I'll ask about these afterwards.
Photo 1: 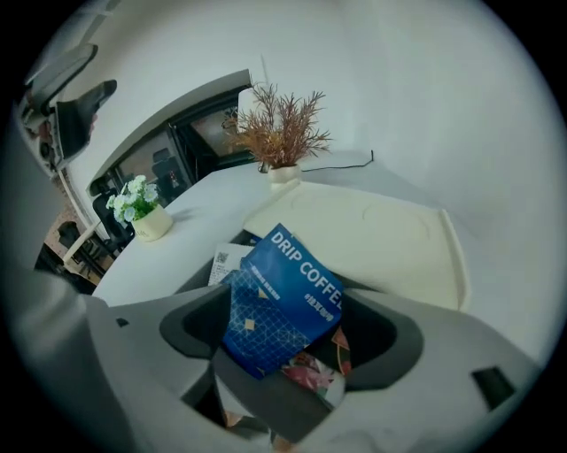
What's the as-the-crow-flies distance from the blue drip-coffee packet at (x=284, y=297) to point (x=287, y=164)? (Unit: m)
0.303 m
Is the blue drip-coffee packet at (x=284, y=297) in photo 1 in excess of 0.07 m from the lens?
Yep
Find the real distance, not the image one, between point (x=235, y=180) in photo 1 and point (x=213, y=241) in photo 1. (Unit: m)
0.397 m
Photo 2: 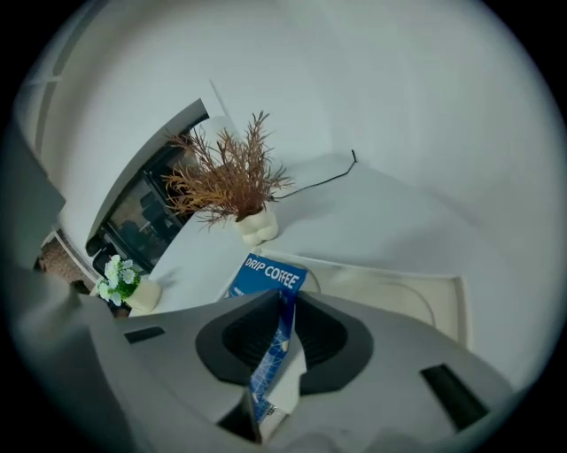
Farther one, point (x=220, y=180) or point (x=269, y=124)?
Point (x=269, y=124)
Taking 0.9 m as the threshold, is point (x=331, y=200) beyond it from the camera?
Nope
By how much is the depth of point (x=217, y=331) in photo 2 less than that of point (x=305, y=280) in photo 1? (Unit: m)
0.056 m
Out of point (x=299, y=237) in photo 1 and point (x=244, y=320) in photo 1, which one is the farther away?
Point (x=299, y=237) in photo 1
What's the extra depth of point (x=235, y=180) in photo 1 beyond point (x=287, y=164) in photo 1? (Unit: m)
0.251 m
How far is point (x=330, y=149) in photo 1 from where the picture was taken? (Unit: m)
0.789 m
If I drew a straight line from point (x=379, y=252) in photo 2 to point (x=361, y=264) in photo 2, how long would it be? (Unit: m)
0.038 m
